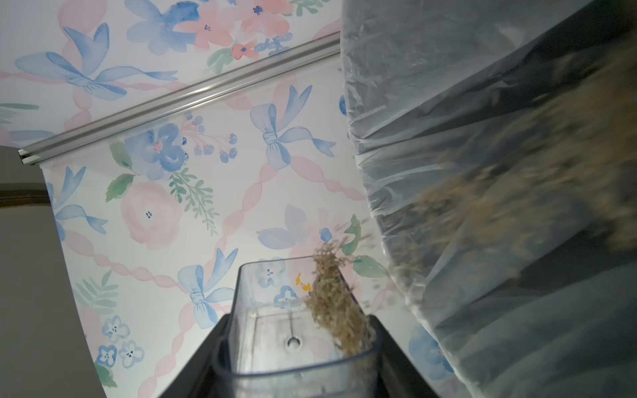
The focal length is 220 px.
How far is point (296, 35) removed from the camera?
1.401 ft

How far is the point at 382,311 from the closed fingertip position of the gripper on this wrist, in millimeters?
506

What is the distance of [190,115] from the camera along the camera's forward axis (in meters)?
0.512

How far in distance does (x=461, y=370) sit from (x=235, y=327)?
5.08 inches

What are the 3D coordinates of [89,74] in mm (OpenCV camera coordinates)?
(-349, -190, 361)

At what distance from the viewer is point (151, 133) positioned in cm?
51.6

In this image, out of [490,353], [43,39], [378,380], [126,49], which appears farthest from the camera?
[126,49]

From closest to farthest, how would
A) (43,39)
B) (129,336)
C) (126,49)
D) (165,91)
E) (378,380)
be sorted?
1. (378,380)
2. (43,39)
3. (126,49)
4. (165,91)
5. (129,336)

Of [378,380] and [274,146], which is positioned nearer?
[378,380]

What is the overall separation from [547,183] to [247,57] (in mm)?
478

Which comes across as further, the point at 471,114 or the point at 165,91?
the point at 165,91

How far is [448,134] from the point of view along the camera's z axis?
20.7cm

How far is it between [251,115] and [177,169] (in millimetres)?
205

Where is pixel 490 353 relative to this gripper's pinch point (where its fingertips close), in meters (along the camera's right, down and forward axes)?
(0.099, 0.026, 0.024)

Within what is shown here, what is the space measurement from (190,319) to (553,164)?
2.107ft

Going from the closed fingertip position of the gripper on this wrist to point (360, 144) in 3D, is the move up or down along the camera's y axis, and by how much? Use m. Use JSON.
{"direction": "up", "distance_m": 0.102}

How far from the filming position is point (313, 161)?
1.672 ft

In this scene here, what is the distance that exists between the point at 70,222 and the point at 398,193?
0.715 metres

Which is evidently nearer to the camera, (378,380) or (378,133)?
(378,380)

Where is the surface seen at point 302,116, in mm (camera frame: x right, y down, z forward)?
(-4, -175, 505)

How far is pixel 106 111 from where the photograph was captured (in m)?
0.466

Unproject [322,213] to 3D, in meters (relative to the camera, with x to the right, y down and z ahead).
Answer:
(0.040, 0.031, 0.514)

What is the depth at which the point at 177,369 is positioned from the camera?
52.5 cm

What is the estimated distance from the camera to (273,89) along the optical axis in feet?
1.648

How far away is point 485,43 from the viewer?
0.502 feet

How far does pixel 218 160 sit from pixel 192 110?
12.0 centimetres

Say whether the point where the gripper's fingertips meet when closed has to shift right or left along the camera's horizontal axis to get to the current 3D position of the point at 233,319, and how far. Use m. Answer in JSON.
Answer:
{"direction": "left", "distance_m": 0.029}
